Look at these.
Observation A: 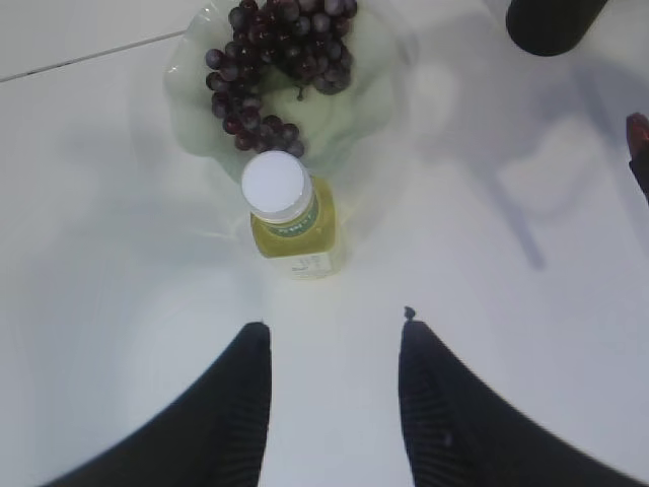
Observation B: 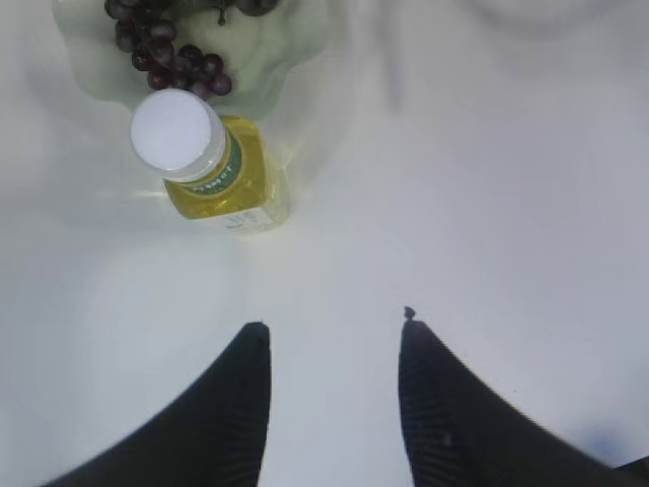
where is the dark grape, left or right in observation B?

left

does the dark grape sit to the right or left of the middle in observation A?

left

